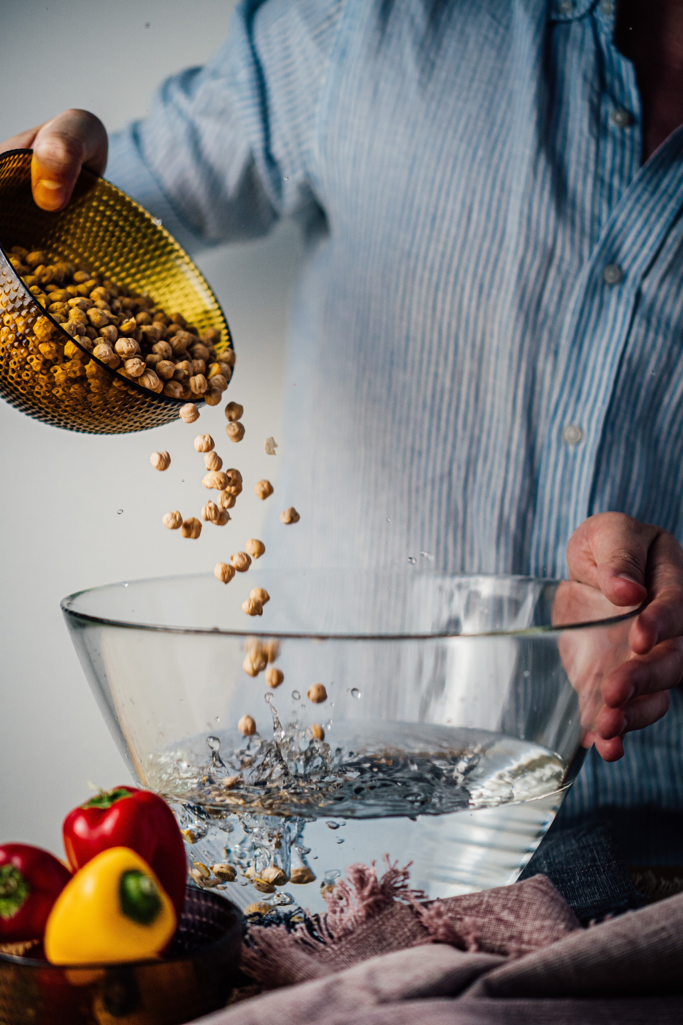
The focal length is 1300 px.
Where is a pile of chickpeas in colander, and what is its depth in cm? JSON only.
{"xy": [120, 332], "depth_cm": 70.3}
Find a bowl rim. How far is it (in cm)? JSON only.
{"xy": [334, 637], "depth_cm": 55.3}
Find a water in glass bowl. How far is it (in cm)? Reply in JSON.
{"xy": [360, 806], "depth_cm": 57.6}
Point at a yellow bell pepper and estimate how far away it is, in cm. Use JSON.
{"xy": [110, 913], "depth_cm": 48.6}
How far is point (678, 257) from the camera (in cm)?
92.5
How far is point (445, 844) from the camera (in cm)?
58.2
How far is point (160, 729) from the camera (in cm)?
61.7
